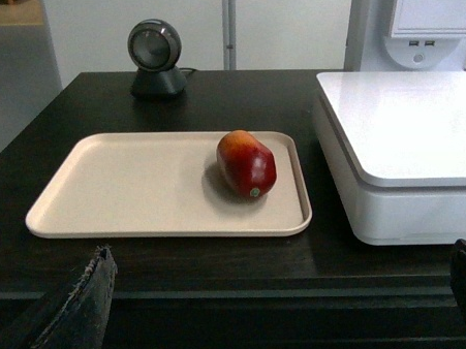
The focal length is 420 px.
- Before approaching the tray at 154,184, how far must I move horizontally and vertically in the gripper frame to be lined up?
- Left 0.115 metres, down 0.208 metres.
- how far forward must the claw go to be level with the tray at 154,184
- Approx. 0.352 metres.
